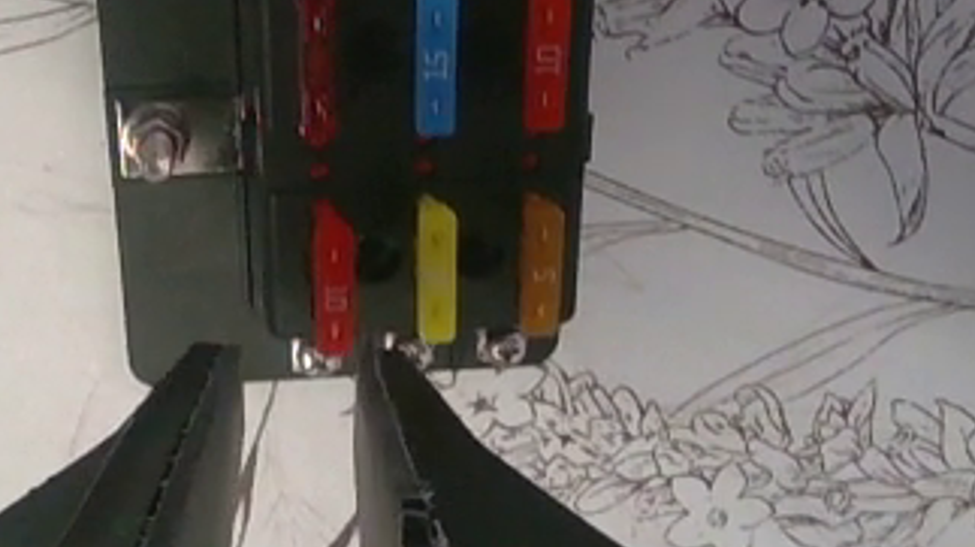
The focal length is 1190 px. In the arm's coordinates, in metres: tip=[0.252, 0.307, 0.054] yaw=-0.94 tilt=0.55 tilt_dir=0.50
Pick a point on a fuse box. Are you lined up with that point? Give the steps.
Fuse box: at (348, 13)
Going straight down, the gripper lands at: (262, 302)
Gap right in the picture ≈ 0.011 m
Gap up in the picture ≈ 0.041 m
Picture right, in the arm's axes = (cos(yaw), sin(yaw)) = (cos(-0.94), sin(-0.94)) = (0.590, -0.808)
Picture up, in the arm's axes = (-sin(yaw), cos(yaw)) = (0.808, 0.590)
Move = gap right × picture right + gap up × picture up = 0.011 × (0.590, -0.808) + 0.041 × (0.808, 0.590) = (0.040, 0.015) m
Goal = tip + move = (0.252, 0.307) + (0.040, 0.015) = (0.292, 0.322) m
Distance to move = √(0.040² + 0.015²) = 0.043 m
Lined up (within 0.02 m)? 0.043 ≥ 0.02, so no
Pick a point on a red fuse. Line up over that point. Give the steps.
Red fuse: at (550, 4)
Going straight down, the gripper lands at: (262, 302)
Gap right in the picture ≈ 0.038 m
Gap up in the picture ≈ 0.042 m
Picture right, in the arm's axes = (cos(yaw), sin(yaw)) = (cos(-0.94), sin(-0.94)) = (0.590, -0.808)
Picture up, in the arm's axes = (-sin(yaw), cos(yaw)) = (0.808, 0.590)
Move = gap right × picture right + gap up × picture up = 0.038 × (0.590, -0.808) + 0.042 × (0.808, 0.590) = (0.056, -0.006) m
Goal = tip + move = (0.252, 0.307) + (0.056, -0.006) = (0.308, 0.301) m
Distance to move = √(0.056² + (-0.006)²) = 0.056 m
Already lined up (within 0.02 m)? 0.056 ≥ 0.02, so no
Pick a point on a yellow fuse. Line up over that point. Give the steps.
Yellow fuse: at (436, 276)
Going straight down, the gripper lands at: (262, 302)
Gap right in the picture ≈ 0.024 m
Gap up in the picture ≈ 0.005 m
Picture right, in the arm's axes = (cos(yaw), sin(yaw)) = (cos(-0.94), sin(-0.94)) = (0.590, -0.808)
Picture up, in the arm's axes = (-sin(yaw), cos(yaw)) = (0.808, 0.590)
Move = gap right × picture right + gap up × picture up = 0.024 × (0.590, -0.808) + 0.005 × (0.808, 0.590) = (0.018, -0.016) m
Goal = tip + move = (0.252, 0.307) + (0.018, -0.016) = (0.270, 0.291) m
Distance to move = √(0.018² + (-0.016)²) = 0.024 m
Already lined up (within 0.02 m)? 0.024 ≥ 0.02, so no
